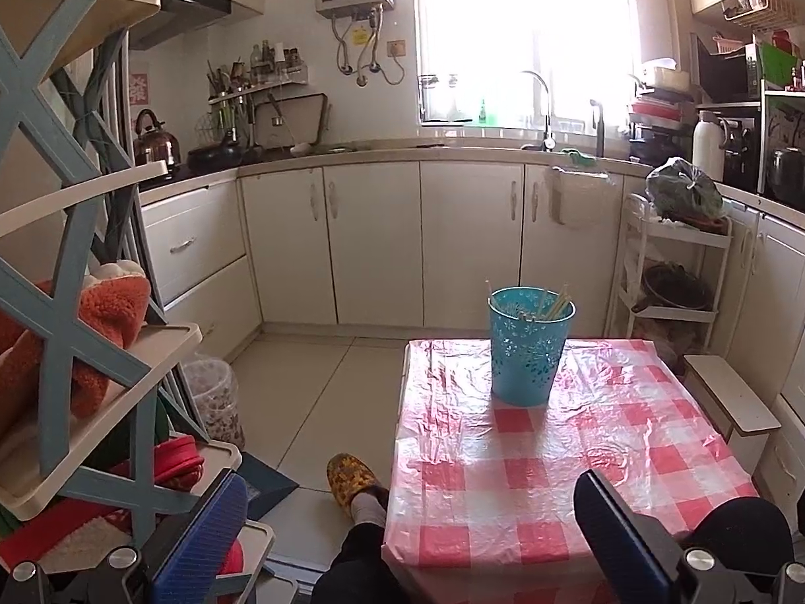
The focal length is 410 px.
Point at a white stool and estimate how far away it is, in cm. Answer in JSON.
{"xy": [734, 405], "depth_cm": 81.9}
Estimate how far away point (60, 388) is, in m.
0.194
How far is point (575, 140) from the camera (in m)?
1.626
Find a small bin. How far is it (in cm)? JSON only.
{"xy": [212, 391], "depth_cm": 100.0}
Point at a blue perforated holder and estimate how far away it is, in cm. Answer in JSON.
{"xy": [530, 354], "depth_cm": 57.4}
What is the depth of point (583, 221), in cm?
122.3
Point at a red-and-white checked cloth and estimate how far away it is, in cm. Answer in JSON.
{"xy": [550, 484], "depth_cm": 48.4}
